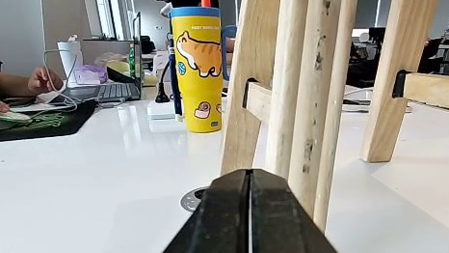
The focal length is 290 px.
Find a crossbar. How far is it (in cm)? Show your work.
Position in the image: (448, 91)
Edge pixels: (442, 107), (448, 77)
Apparent size = √((448 - 442)² + (107 - 77)²) = 31 px
Real size ≈ 2.5 cm
Depth = focal length × real size / apparent size = 290 × 2.5 / 31 = 23.4 cm
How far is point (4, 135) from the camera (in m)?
0.534
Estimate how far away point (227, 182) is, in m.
0.086
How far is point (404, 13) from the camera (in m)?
0.294
